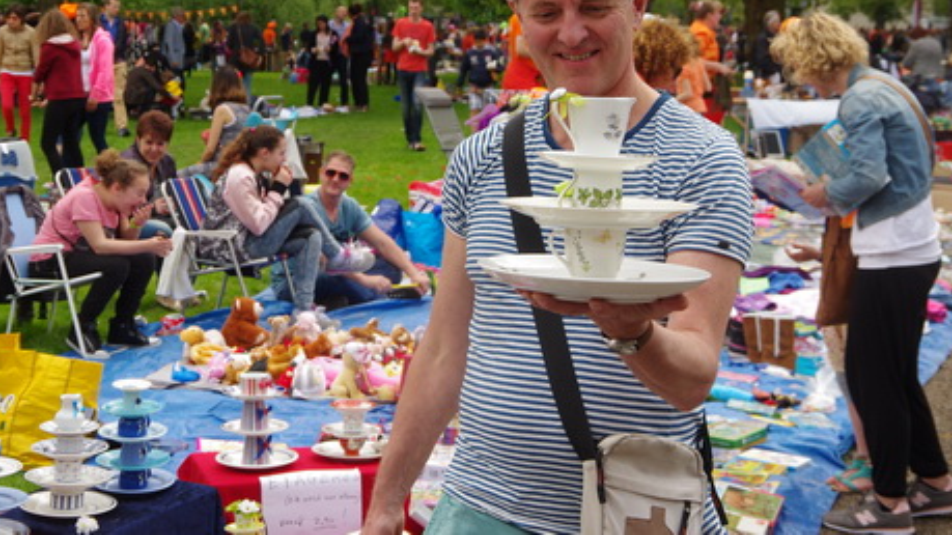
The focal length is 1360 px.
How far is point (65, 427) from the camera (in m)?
4.451
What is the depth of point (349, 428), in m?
5.469
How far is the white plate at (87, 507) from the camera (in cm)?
431.8
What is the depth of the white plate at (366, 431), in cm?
556.2
